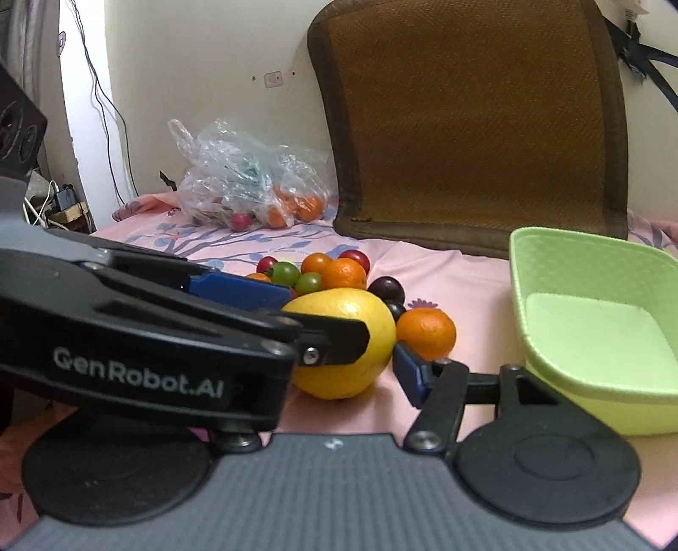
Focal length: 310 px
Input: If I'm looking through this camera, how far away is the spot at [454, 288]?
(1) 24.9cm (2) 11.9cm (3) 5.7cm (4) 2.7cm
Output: 1
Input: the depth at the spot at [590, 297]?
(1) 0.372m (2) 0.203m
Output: 2
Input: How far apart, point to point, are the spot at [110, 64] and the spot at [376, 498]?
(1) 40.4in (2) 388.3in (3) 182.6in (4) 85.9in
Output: 1
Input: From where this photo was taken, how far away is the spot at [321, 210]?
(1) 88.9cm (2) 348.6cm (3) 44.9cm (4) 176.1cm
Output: 3
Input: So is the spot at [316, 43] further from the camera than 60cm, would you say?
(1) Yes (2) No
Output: 2
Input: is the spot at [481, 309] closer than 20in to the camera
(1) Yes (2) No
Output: 1
